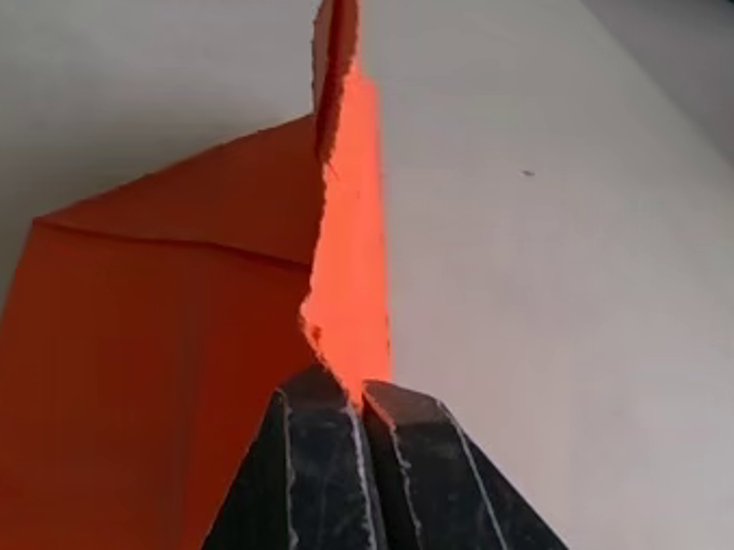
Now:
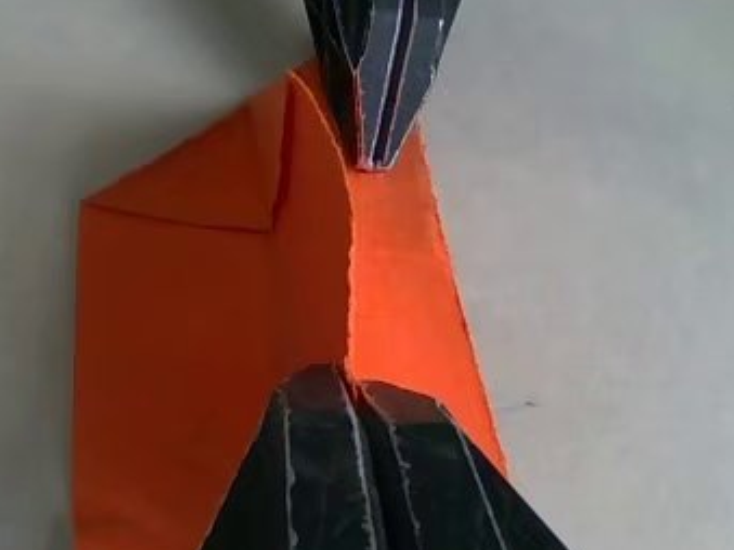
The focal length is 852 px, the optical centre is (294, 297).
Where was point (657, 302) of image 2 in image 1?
[486, 413]
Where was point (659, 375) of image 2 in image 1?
hidden
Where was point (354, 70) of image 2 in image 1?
moved
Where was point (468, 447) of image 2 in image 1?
on the gripper
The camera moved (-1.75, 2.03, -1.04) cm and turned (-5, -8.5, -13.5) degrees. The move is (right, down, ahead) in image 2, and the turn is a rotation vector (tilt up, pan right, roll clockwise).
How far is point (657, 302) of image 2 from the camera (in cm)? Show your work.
Match in image 1: (486, 413)
Lens distortion: small
Corrected for the turn = (486, 413) rotated by (5, 8.5, 13.5) degrees = (595, 400)
Parallax in y = 400 - 302 = 98 px
Pixels from centre = 400 - 297 = 103 px
Depth = (focal length × move down - pixels from centre × move ahead) / parallax = (852 × 2.03 - 103 × (-1.04)) / 98 = (1729.56 - (-107.12)) / 98 = 1836.68 / 98 = 18.7 cm
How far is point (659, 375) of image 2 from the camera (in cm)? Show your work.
Match in image 1: hidden, so can't triangulate
Depth ≈ 17.3 cm
